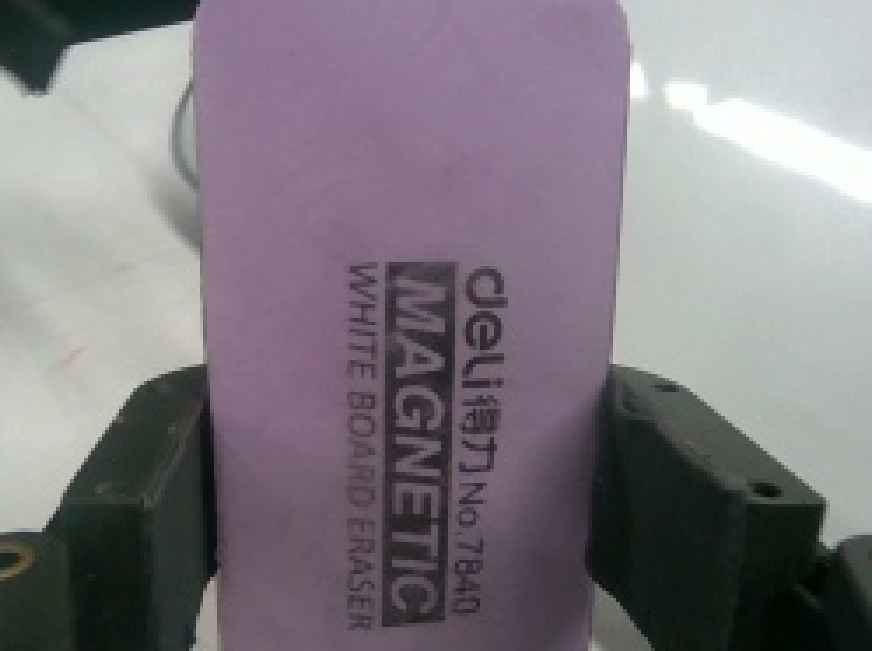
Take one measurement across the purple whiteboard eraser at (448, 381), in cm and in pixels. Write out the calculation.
Actual size ≈ 4.6 cm
Edges: (211, 381), (604, 381)
Size in the image = 604 - 211 = 393 px
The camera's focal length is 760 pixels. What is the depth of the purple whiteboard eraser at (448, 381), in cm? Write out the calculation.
Distance from the camera = focal length * actual size / size in the image = 760 * 4.6 / 393 = 8.9 cm
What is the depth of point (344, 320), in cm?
8.5
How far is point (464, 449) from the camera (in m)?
0.089
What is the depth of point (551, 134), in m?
0.084
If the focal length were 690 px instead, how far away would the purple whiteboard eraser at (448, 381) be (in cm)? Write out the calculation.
Distance from the camera = focal length * actual size / size in the image = 690 * 4.6 / 393 = 8.1 cm
